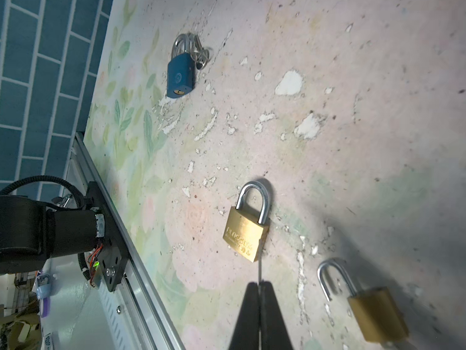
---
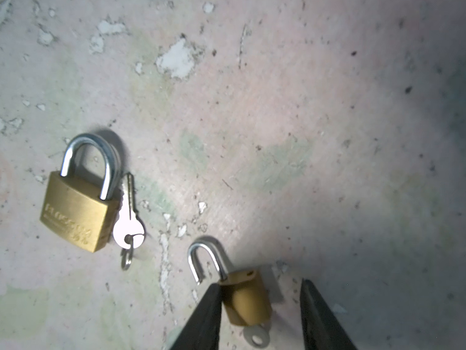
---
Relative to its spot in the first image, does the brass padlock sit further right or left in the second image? Left.
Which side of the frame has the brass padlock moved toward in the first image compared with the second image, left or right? Right.
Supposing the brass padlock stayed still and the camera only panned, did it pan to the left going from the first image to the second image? No.
